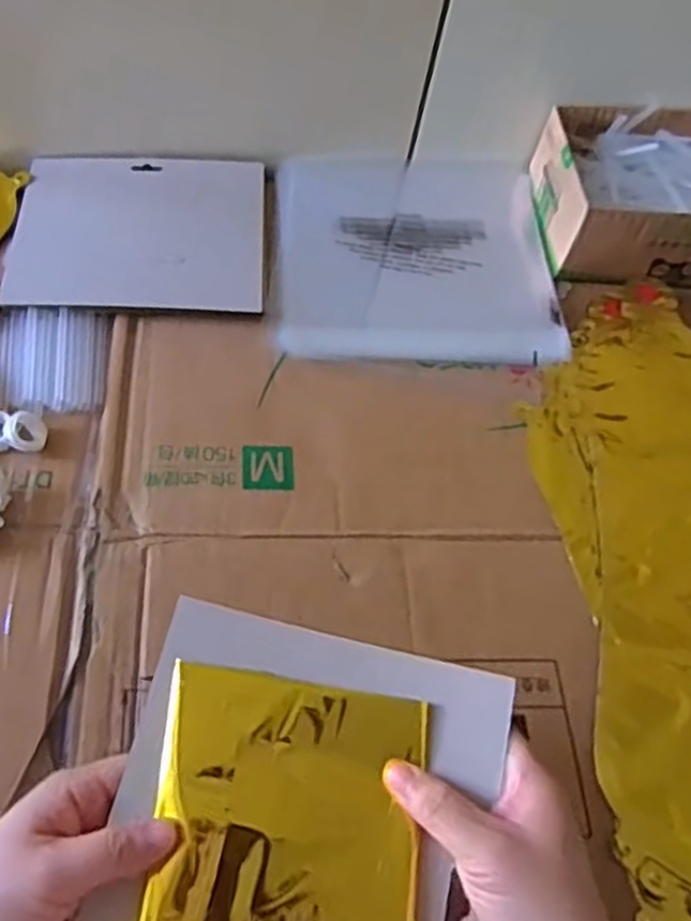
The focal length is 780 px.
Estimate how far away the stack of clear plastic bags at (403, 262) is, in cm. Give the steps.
Endpoints: (276, 281), (554, 281)
Real span ~ 22.1 cm
Span in the image = 554 - 276 = 278 px
Distance from the camera = focal length * real span / span in the image = 780 * 22.1 / 278 = 62.0 cm
